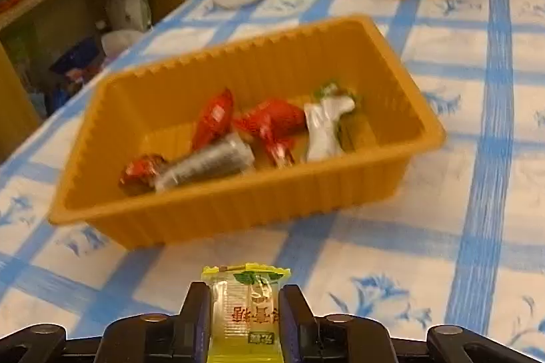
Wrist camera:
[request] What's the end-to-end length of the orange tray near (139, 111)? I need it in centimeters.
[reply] around 27.3 cm
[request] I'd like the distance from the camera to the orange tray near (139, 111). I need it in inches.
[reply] around 19.3 in
